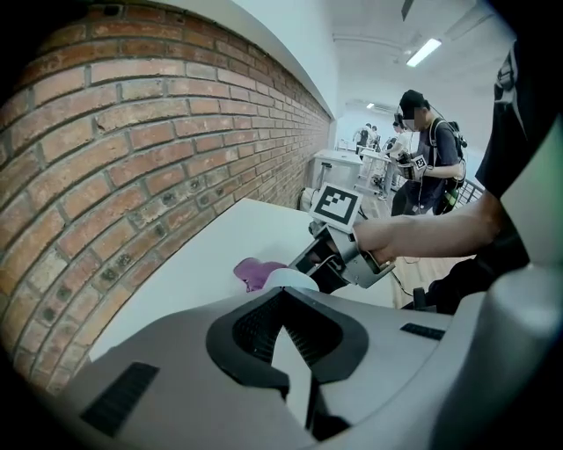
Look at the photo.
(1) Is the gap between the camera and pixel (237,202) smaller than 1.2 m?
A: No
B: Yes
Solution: B: Yes
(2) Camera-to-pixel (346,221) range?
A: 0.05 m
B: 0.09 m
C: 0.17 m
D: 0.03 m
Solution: C: 0.17 m
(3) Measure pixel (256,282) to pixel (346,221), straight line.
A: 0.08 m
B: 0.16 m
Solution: B: 0.16 m
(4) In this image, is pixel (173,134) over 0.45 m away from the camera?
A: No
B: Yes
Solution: A: No
